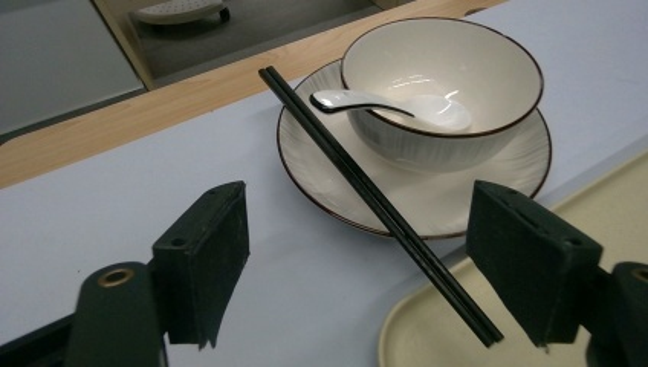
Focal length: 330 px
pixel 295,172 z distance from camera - 21 cm.
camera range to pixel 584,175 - 23 cm.
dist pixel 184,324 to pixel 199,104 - 30 cm.
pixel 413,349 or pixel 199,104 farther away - Pixel 199,104.
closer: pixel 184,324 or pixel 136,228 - Pixel 184,324.
